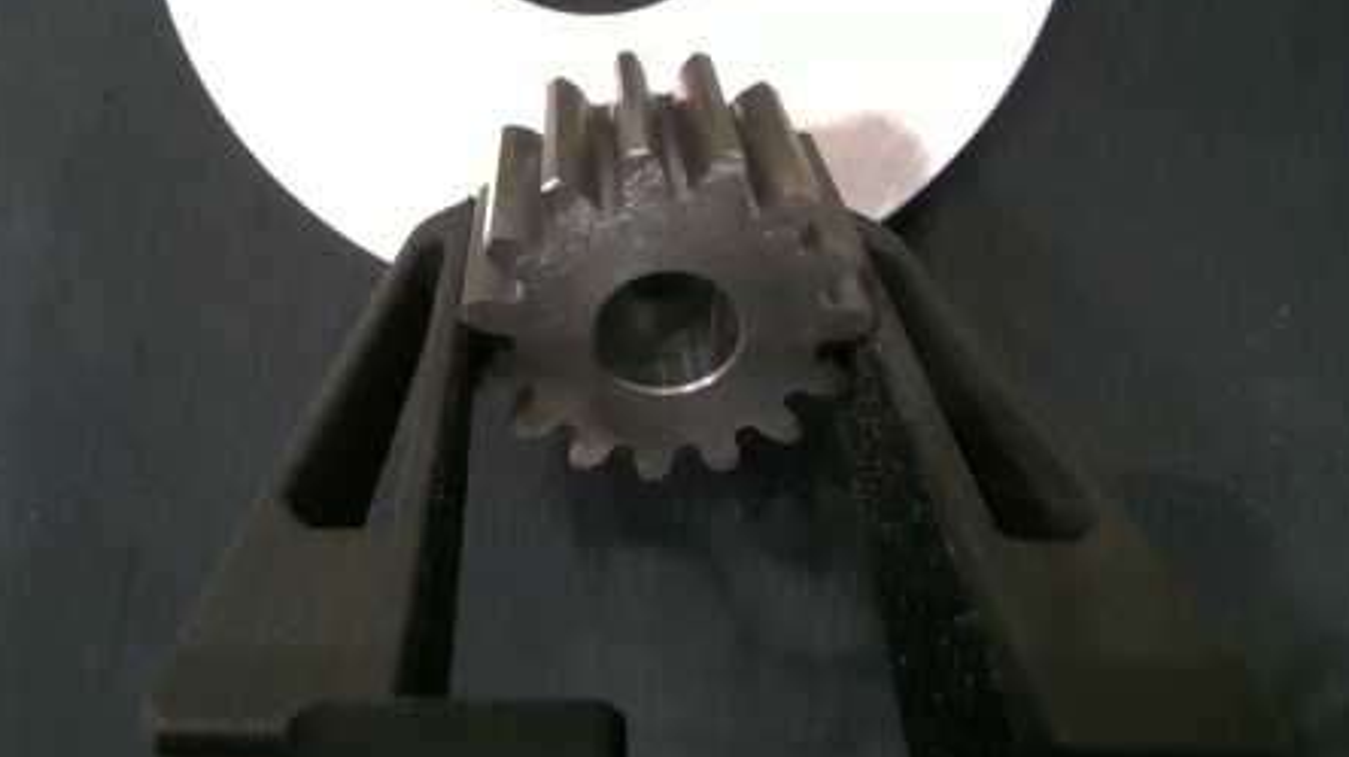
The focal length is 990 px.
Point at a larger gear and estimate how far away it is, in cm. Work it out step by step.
Location: (642, 329)
Edges: (574, 87), (738, 443)
Apparent size = √((738 - 574)² + (443 - 87)²) = 392 px
True size ≈ 4.5 cm
Distance = focal length · true size / apparent size = 990 · 4.5 / 392 = 11.4 cm
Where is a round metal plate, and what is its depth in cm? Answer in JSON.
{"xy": [372, 56], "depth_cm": 14.7}
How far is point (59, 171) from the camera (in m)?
0.16
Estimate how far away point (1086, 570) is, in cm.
7.4
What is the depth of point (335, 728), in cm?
6.1
